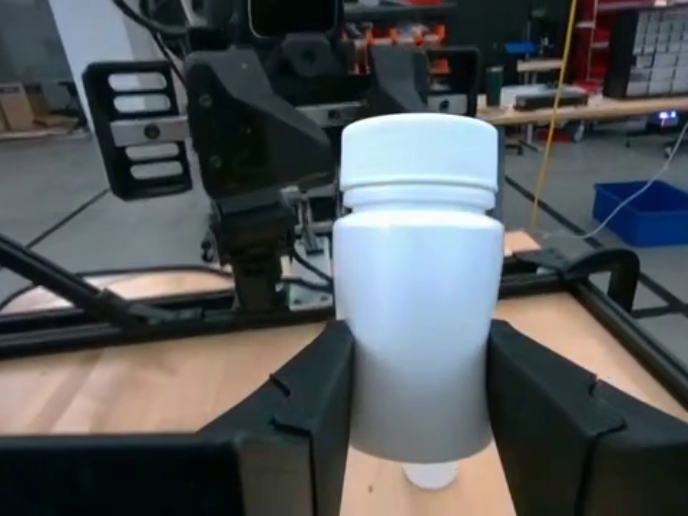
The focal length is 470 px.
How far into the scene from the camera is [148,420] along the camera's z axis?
1.370 ft

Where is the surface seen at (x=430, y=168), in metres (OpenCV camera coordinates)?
(0.018, -0.018, 0.092)

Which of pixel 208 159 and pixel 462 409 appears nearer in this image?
pixel 462 409

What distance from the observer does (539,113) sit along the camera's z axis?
6.439 ft

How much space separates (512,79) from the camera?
12.650 ft

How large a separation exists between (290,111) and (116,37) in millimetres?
6121

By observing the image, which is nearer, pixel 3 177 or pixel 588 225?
pixel 588 225

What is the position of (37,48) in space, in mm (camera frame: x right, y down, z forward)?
(-3490, -2400, 5417)

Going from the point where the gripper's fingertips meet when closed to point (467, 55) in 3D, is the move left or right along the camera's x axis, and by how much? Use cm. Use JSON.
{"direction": "right", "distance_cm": 4.8}

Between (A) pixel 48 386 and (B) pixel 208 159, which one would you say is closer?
(B) pixel 208 159

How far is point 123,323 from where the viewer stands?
20.43 inches

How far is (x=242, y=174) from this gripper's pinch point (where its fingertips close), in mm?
121

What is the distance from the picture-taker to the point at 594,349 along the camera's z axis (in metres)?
0.44

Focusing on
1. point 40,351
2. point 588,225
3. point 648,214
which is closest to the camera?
point 40,351

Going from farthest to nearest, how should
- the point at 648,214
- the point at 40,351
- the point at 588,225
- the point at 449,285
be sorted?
the point at 588,225
the point at 648,214
the point at 40,351
the point at 449,285

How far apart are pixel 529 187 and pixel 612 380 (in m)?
3.23

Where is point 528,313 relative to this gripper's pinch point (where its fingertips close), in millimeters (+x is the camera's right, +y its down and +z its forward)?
(189, 43, 393)

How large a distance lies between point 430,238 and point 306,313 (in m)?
0.45

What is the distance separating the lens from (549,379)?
0.07 m

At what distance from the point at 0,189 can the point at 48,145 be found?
1464mm

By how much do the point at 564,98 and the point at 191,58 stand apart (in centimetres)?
224.8

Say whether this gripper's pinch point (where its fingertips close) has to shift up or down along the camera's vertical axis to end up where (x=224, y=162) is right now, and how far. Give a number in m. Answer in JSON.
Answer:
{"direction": "up", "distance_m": 0.059}

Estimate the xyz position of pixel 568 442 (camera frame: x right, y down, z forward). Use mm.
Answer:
(31, 26, 62)

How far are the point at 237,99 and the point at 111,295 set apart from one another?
410 millimetres

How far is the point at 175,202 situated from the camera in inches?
146.30

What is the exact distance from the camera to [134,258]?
110.31 inches

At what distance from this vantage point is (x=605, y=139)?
4.40m
